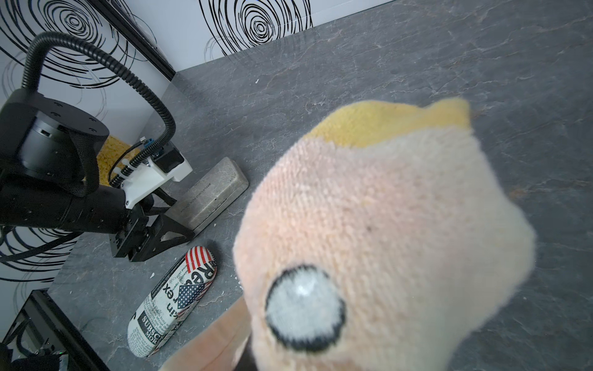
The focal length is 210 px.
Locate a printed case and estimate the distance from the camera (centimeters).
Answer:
(173, 299), 29.2 centimeters

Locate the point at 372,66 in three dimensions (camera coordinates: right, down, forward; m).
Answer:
(0.140, -0.187, 0.354)

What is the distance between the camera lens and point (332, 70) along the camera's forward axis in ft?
1.285

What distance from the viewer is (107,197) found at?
25.8 cm

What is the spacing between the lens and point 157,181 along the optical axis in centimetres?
27.5

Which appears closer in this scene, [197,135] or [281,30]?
[197,135]

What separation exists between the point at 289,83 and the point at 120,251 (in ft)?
1.276

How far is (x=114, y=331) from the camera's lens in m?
0.363

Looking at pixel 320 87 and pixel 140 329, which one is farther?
pixel 320 87

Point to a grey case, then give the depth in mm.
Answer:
(213,193), 343 mm

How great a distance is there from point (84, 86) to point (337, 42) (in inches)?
28.20

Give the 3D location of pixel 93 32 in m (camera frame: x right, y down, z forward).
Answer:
(-0.580, -0.417, 0.610)

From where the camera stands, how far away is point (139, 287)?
0.380 meters

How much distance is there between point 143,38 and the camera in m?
0.700

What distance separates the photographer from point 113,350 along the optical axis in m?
0.344

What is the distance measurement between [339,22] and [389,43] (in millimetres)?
146

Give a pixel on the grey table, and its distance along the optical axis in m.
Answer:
[418, 63], 0.316 m

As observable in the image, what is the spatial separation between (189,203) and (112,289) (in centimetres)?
25.0

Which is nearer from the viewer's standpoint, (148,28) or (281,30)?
(281,30)

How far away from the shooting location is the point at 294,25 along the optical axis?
0.531m
